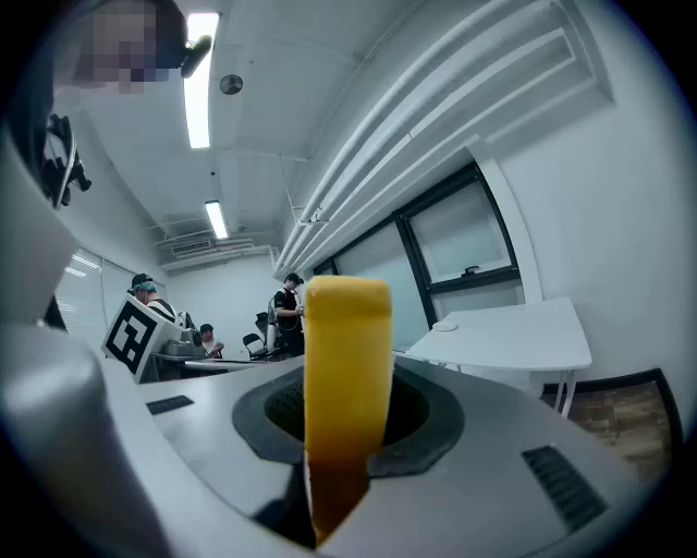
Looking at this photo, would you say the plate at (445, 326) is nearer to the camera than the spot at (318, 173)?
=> yes
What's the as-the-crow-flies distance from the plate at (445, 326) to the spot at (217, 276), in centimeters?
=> about 449.9 centimeters
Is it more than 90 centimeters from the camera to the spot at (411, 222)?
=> yes
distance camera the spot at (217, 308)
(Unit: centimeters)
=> about 319.1 centimeters
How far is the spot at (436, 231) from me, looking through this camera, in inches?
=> about 54.4 inches
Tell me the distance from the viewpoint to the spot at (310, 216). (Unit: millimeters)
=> about 1623 millimeters
